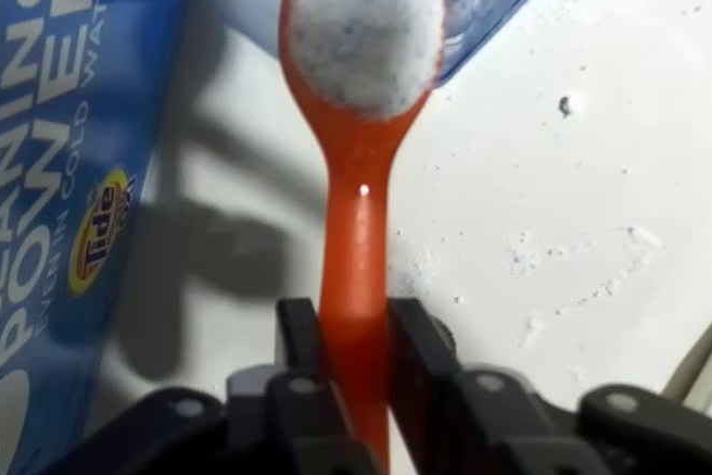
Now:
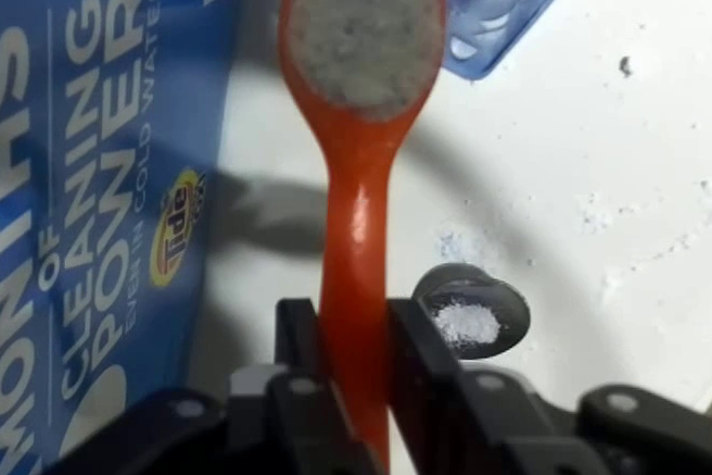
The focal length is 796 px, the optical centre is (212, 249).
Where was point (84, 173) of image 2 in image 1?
[14, 135]
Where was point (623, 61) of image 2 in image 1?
[563, 101]
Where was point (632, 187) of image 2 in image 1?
[562, 228]
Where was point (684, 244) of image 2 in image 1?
[607, 289]
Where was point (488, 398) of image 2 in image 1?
on the gripper
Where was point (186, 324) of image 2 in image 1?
[96, 344]
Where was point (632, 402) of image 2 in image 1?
on the gripper
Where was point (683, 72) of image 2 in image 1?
[618, 116]
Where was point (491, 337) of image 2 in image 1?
hidden
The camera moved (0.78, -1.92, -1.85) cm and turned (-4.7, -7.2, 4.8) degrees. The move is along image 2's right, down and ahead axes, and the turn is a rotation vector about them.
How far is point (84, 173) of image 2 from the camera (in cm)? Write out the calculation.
In image 1: (14, 135)
Lens distortion: small
With the camera's turn undone = (14, 135) rotated by (4.7, 7.2, -4.8) degrees = (104, 84)
Parallax in y = 84 − 173 = -89 px
Pixels from centre = 84 − 249 = -165 px
Depth = (focal length × move down − pixels from centre × move ahead) / parallax = (796 × (-1.92) − (-165) × (-1.85)) / (-89) = (-1528.32 − 305.25) / (-89) = -1833.57 / (-89) = 20.6 cm
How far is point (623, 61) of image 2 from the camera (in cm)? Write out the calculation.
In image 1: (563, 101)
Lens distortion: small
With the camera's turn undone = (563, 101) rotated by (4.7, 7.2, -4.8) degrees = (681, -16)
Parallax in y = -16 − 61 = -77 px
Pixels from centre = -16 − 249 = -265 px
Depth = (focal length × move down − pixels from centre × move ahead) / parallax = (796 × (-1.92) − (-265) × (-1.85)) / (-77) = (-1528.32 − 490.25) / (-77) = -2018.57 / (-77) = 26.2 cm
